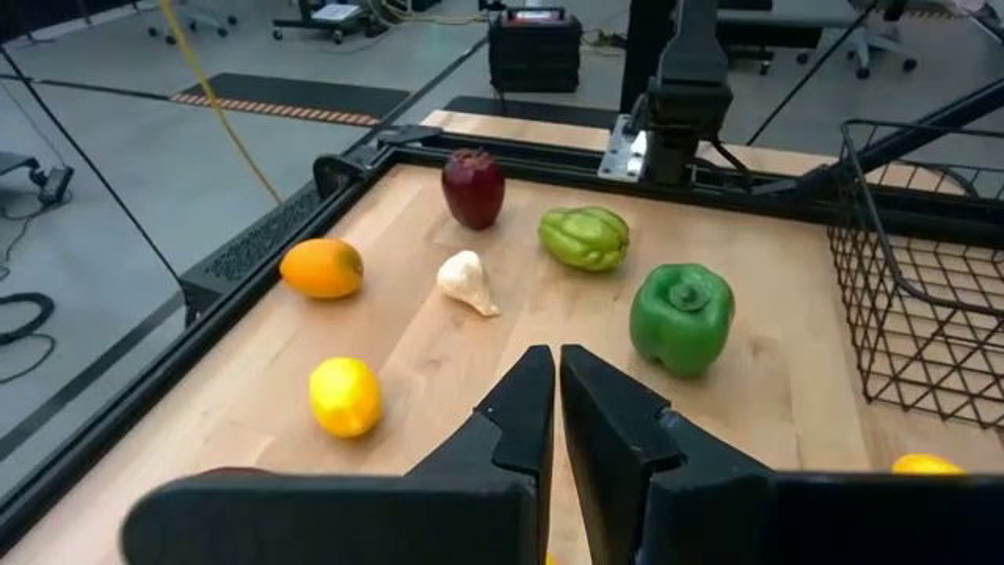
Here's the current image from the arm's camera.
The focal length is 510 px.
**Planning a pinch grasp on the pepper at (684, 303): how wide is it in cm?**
7.5

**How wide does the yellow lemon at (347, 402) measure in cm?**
5.0

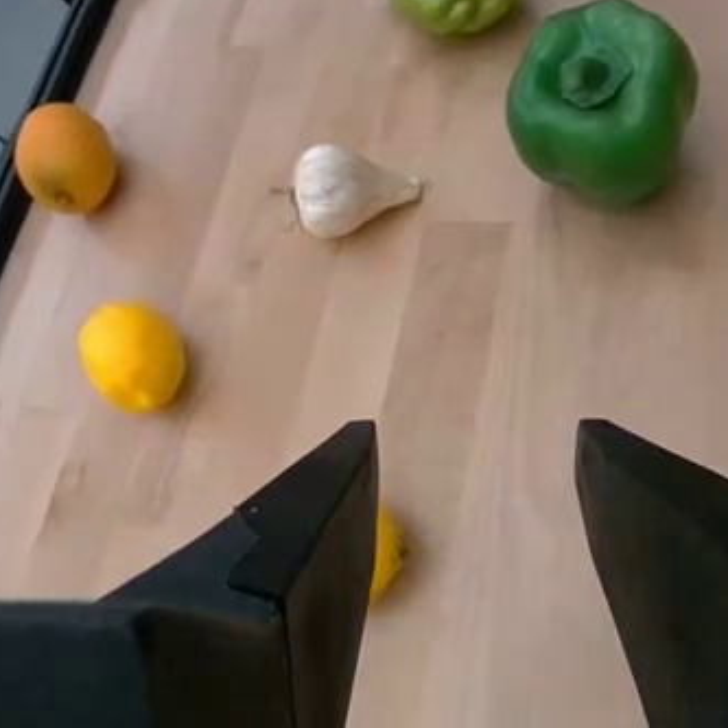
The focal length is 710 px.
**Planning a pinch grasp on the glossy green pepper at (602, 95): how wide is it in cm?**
7.4

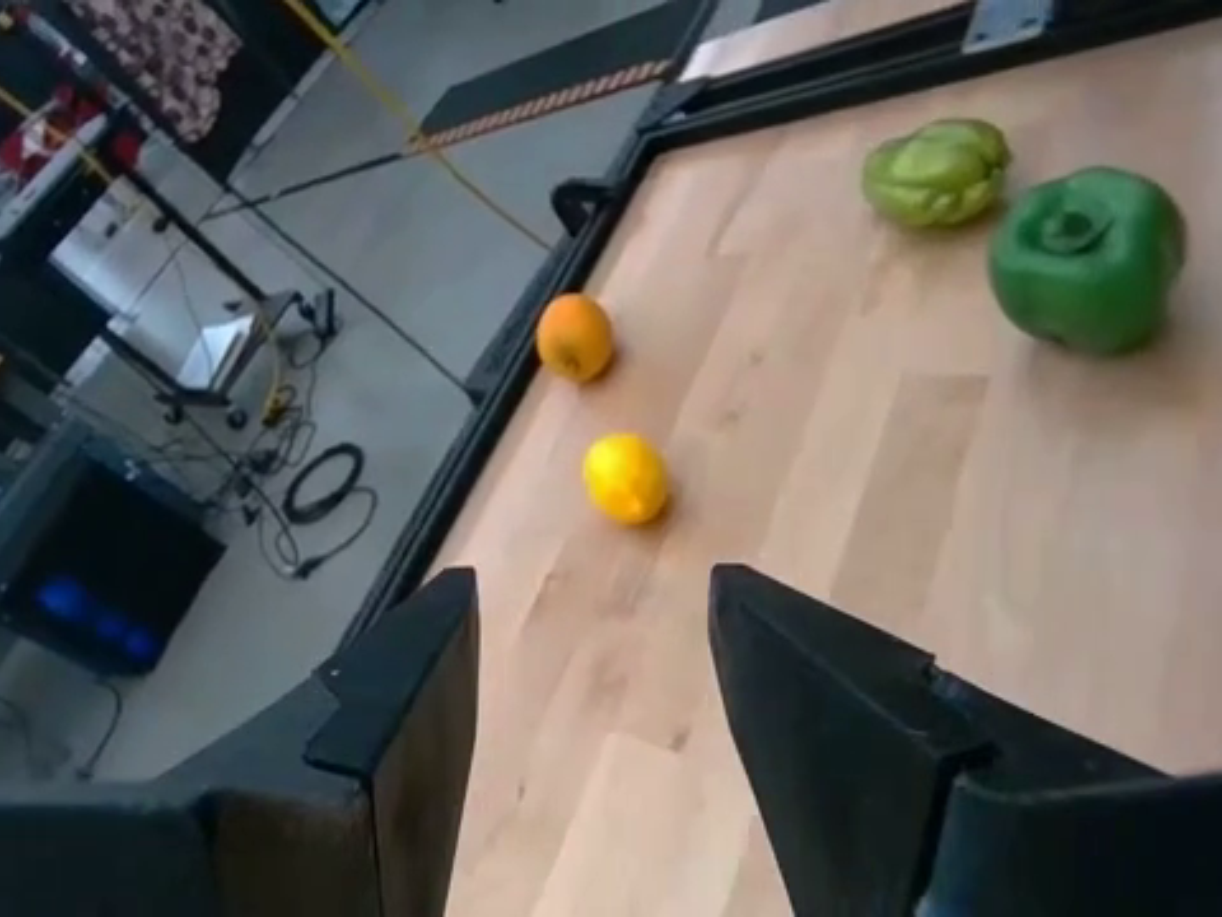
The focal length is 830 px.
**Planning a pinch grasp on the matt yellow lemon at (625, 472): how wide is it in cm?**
5.8

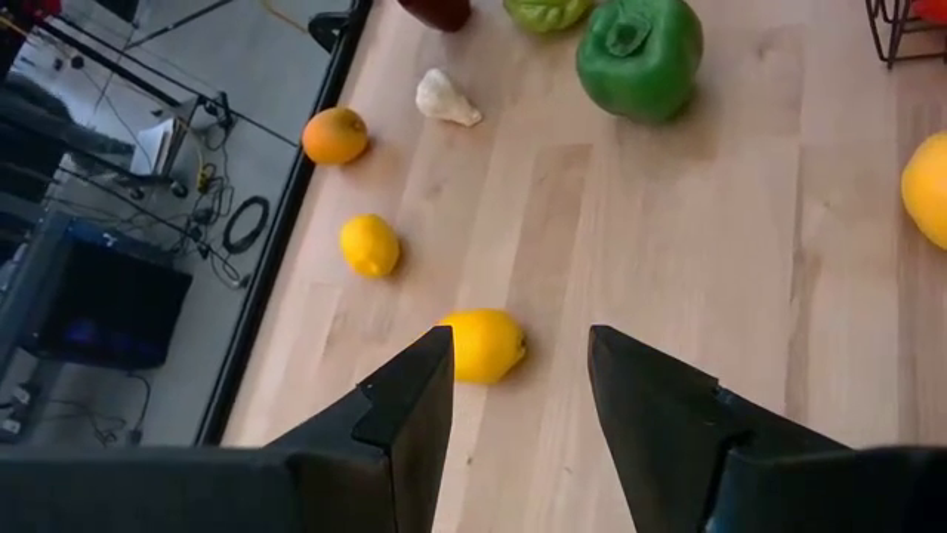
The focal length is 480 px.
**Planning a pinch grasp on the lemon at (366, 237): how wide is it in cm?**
5.1

